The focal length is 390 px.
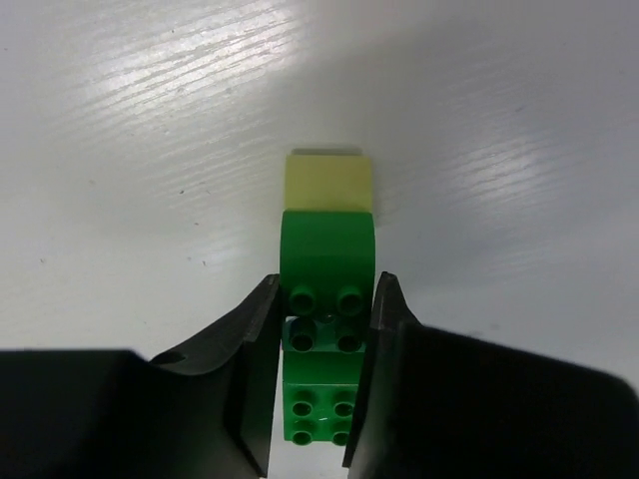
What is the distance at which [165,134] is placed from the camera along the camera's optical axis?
0.151m

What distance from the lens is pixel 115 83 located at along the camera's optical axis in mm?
141

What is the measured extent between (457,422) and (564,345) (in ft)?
0.686

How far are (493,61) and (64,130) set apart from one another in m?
0.162

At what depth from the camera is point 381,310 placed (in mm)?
107

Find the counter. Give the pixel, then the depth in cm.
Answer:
(500, 151), 15.2 cm

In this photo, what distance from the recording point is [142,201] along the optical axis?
166mm

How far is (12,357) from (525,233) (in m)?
0.180

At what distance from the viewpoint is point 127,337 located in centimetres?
20.7

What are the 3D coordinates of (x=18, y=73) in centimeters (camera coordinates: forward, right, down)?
(14.0, -10.9, -6.1)

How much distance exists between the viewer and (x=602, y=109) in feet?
0.471

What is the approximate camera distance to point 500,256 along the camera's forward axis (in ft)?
0.582

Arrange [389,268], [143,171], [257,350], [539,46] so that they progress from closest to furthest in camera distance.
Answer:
1. [257,350]
2. [539,46]
3. [143,171]
4. [389,268]

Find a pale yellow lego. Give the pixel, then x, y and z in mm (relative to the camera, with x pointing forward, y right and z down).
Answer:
(329, 182), at (143, 4, -22)

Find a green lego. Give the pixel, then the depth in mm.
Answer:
(325,309), 134 mm

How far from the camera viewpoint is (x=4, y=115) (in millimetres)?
148

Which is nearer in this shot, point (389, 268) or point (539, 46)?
point (539, 46)

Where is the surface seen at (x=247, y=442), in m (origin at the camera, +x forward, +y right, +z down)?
(0.084, -0.016, 0.043)

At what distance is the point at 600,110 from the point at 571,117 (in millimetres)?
10

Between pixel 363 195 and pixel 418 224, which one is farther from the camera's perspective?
pixel 418 224
